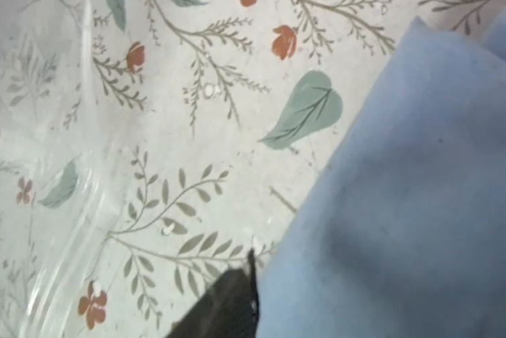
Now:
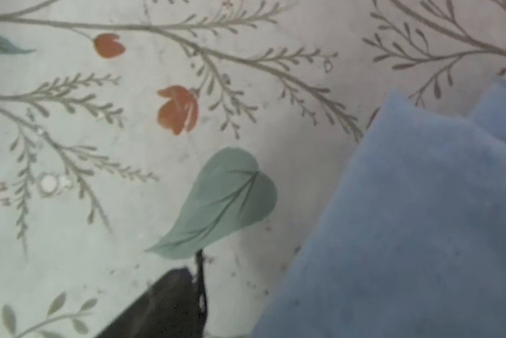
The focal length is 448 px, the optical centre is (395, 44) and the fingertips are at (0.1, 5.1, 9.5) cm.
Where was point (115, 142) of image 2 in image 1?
[246, 64]
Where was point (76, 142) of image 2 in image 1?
[225, 63]
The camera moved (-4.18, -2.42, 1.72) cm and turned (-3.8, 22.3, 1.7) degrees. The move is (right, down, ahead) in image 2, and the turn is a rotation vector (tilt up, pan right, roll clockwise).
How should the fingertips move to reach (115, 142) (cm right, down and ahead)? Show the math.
Match in image 1: (246, 64)
Lens distortion: small
Corrected for the turn = (246, 64) rotated by (3.8, -22.3, -1.7) degrees = (11, 44)
Parallax in x = 11 - 115 = -104 px
Pixels from centre = 11 - 395 = -384 px
Depth = (focal length · move right - pixels from centre · move ahead) / parallax = (448 · (-4.18) - (-384) · 1.72) / (-104) = (-1872.64 - (-660.48)) / (-104) = -1212.16 / (-104) = 11.7 cm
Right of the camera = (x - centre x) · depth / focal length = (115 - 395) · 11.7 / 448 = -7.3 cm
Down from the camera = (y - centre y) · depth / focal length = (142 - 44) · 11.7 / 448 = 2.6 cm
Offset = (right, down, depth) - fingertips = (-7.3, 2.6, 11.7) - (0.1, 5.1, 9.5) = (-7.4, -2.5, 2.2) cm
Between the fingers? no
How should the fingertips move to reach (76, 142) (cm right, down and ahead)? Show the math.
Match in image 1: (225, 63)
Lens distortion: small
Corrected for the turn = (225, 63) rotated by (3.8, -22.3, -1.7) degrees = (-23, 44)
Parallax in x = -23 - 76 = -99 px
Pixels from centre = -23 - 395 = -418 px
Depth = (focal length · move right - pixels from centre · move ahead) / parallax = (448 · (-4.18) - (-418) · 1.72) / (-99) = (-1872.64 - (-718.96)) / (-99) = -1153.68 / (-99) = 11.7 cm
Right of the camera = (x - centre x) · depth / focal length = (76 - 395) · 11.7 / 448 = -8.3 cm
Down from the camera = (y - centre y) · depth / focal length = (142 - 44) · 11.7 / 448 = 2.6 cm
Offset = (right, down, depth) - fingertips = (-8.3, 2.6, 11.7) - (0.1, 5.1, 9.5) = (-8.4, -2.5, 2.2) cm
Between the fingers? no
